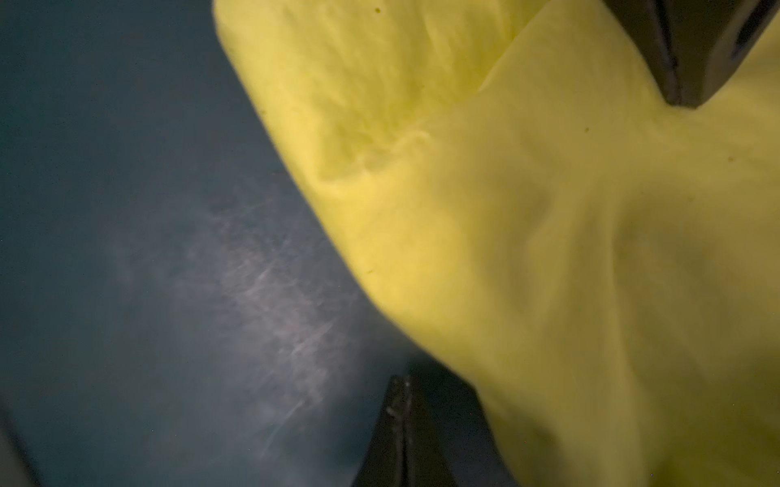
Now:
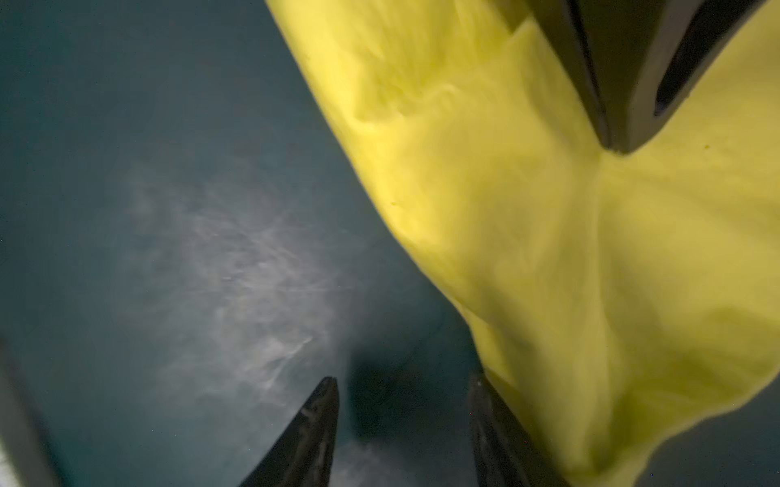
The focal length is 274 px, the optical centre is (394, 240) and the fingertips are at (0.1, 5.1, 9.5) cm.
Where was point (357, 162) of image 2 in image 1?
[327, 227]
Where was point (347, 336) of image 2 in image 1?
[341, 397]
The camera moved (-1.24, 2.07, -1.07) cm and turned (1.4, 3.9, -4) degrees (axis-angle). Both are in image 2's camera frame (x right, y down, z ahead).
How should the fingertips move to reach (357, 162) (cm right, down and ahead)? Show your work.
Same point in image 1: (327, 227)
Lens distortion: small, but non-square pixels can throw off triangulation
Depth ≈ 10.1 cm
Right of the camera ≈ -1.3 cm
Down from the camera ≈ -2.7 cm
Offset = (right, down, depth) - fingertips = (-1.3, -2.7, 10.1) - (0.1, 5.1, 9.5) = (-1.4, -7.8, 0.6) cm
Between the fingers? no
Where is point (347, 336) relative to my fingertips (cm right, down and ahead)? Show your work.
Same point in image 1: (341, 397)
Lens distortion: small
Without the rotation = (341, 397) rotated by (-1.4, -3.9, 4) degrees = (309, 404)
Parallax in y = 404 - 336 = 68 px
Pixels from centre = 404 - 240 = 164 px
Depth = (focal length * move down - pixels from centre * move ahead) / parallax = (274 * 2.07 - 164 * (-1.07)) / 68 = (567.18 - (-175.48)) / 68 = 742.66 / 68 = 10.9 cm
Right of the camera ≈ -1.8 cm
Down from the camera ≈ 3.6 cm
Offset = (right, down, depth) - fingertips = (-1.8, 3.6, 10.9) - (0.1, 5.1, 9.5) = (-1.9, -1.5, 1.4) cm
Between the fingers? no
